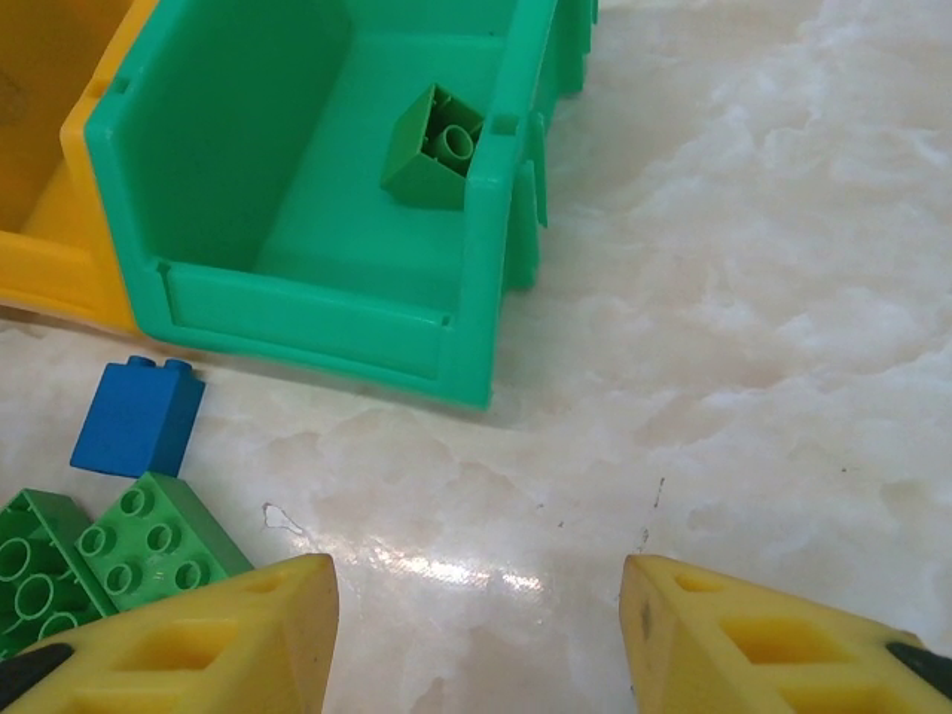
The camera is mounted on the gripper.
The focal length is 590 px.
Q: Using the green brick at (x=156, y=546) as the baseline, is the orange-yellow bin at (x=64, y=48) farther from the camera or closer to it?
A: Farther
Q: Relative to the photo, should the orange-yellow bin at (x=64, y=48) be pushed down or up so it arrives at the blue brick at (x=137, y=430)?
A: Down
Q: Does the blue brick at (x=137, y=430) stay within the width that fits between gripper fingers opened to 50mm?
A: Yes
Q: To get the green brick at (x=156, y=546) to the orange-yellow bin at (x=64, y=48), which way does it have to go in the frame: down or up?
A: Up
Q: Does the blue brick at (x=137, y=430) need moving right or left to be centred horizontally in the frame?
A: Right
